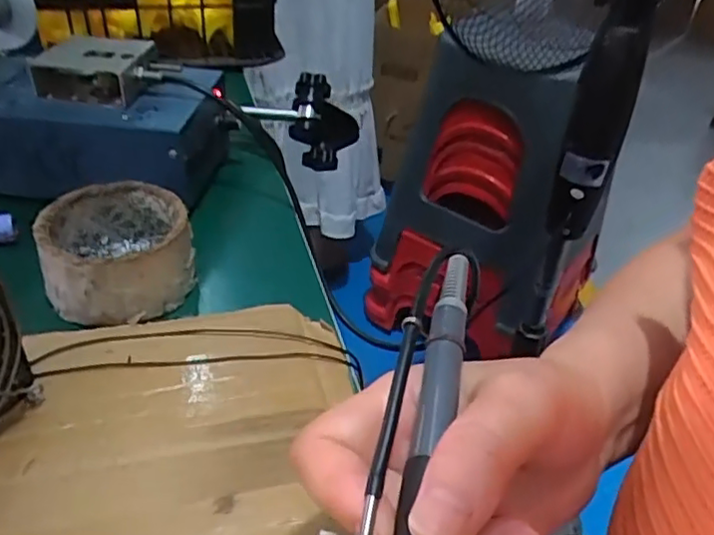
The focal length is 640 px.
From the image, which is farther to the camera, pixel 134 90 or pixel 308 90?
pixel 308 90

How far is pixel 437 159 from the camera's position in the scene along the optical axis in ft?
3.88

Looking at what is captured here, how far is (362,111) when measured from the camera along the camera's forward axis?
1.47 meters

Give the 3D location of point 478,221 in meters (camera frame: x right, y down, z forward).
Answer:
(0.256, -0.098, 1.356)

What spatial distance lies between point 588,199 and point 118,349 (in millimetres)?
523

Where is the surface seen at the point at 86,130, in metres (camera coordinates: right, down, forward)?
(-0.185, -0.094, 0.439)

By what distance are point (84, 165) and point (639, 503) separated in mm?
409

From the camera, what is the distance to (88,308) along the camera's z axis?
36.3cm

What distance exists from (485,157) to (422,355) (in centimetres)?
102.3

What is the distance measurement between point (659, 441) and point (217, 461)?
0.19 metres

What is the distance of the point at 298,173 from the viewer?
1.35m

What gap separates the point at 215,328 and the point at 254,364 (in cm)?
3.7

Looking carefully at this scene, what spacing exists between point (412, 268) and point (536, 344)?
0.54m

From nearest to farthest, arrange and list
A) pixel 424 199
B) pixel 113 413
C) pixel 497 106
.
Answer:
pixel 113 413 → pixel 497 106 → pixel 424 199

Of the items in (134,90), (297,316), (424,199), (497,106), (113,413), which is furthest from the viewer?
(424,199)

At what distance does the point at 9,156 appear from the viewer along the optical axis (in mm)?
460

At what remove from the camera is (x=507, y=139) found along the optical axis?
3.880 ft

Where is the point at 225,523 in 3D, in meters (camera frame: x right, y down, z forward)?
(-0.056, 0.109, 0.273)

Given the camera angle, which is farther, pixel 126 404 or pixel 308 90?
pixel 308 90

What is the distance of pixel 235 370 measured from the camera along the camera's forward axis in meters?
0.34

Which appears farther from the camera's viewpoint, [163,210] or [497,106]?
[497,106]

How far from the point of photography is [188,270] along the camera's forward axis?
0.40 metres

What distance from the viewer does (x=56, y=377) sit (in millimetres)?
328
